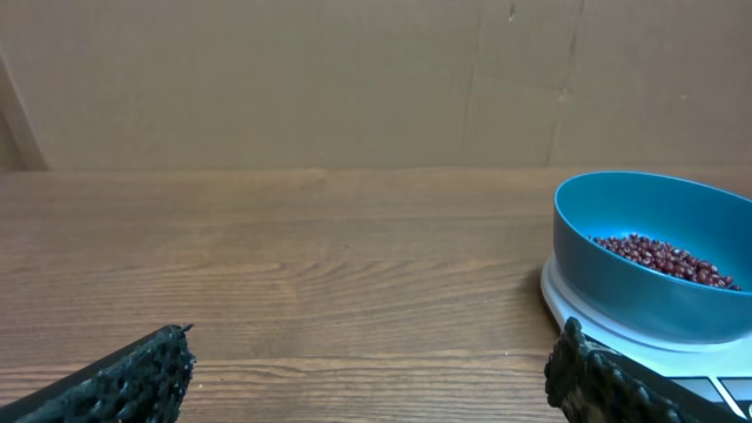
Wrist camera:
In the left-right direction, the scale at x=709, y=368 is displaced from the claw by 232 millimeters to the right.
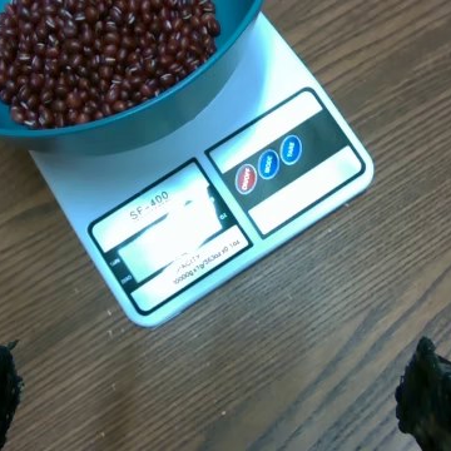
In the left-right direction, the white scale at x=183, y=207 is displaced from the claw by 17 millimeters to the left.
